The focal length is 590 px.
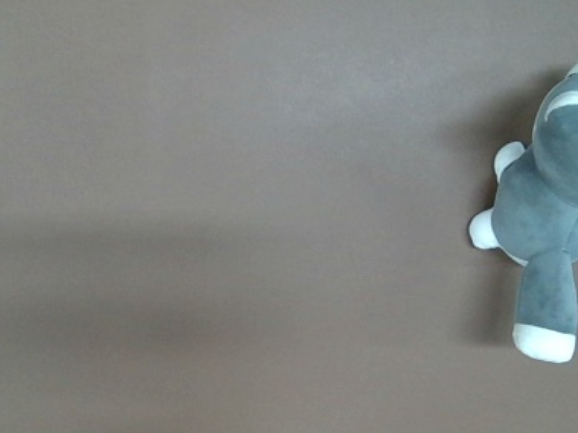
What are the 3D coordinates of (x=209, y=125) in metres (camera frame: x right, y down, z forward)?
(-0.082, -0.092, 0.604)

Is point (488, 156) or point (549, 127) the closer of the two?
point (549, 127)

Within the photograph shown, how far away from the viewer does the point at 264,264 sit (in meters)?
0.624

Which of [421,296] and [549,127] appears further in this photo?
[421,296]

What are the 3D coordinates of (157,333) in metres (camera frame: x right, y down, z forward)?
(-0.143, 0.127, 0.630)

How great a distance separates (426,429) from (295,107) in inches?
14.93

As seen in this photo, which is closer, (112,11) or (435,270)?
(112,11)

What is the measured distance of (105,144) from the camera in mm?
603

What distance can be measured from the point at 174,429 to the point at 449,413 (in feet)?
1.004

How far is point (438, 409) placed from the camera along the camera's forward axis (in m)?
0.651

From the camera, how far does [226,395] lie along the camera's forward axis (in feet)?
2.105

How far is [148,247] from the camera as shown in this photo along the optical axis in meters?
0.618

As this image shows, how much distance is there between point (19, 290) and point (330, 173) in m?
0.357

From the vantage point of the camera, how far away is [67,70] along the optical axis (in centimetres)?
59.2

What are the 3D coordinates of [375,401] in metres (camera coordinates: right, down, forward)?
(0.095, 0.205, 0.648)

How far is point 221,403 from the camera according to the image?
2.108 feet

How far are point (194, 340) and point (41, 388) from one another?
0.183 meters

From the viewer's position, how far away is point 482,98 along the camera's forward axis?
608 mm

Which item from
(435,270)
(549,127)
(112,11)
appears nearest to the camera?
(549,127)

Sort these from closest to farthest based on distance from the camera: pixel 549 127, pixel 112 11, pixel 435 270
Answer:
pixel 549 127 → pixel 112 11 → pixel 435 270

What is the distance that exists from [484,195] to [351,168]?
139 mm

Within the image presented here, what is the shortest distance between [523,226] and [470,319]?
0.440 feet

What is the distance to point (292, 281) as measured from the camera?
0.627 metres
